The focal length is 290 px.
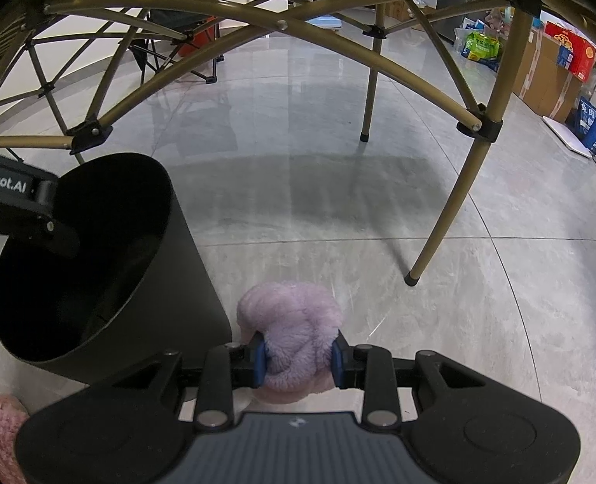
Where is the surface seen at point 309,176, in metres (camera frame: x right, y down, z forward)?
(0.025, -0.144, 0.629)

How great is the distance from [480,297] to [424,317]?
0.445 ft

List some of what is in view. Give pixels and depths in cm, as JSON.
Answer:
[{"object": "black bin", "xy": [173, 296], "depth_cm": 20.1}]

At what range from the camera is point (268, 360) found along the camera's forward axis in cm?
11.4

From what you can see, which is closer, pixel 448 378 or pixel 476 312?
pixel 448 378

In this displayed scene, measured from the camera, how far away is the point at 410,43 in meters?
1.598

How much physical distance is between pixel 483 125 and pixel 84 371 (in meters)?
0.404

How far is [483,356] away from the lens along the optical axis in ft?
1.276

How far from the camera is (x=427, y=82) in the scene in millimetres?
199

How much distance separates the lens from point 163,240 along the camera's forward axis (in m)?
0.177

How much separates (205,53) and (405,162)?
1.972 feet

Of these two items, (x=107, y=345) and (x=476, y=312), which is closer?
(x=107, y=345)

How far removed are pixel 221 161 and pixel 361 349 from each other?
2.134 ft

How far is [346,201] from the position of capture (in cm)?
58.6

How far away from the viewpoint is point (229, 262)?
1.627 feet

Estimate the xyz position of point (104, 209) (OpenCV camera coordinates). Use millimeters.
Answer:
(-232, -44, 290)

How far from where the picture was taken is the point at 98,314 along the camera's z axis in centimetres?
34.0

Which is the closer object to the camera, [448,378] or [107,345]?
[448,378]
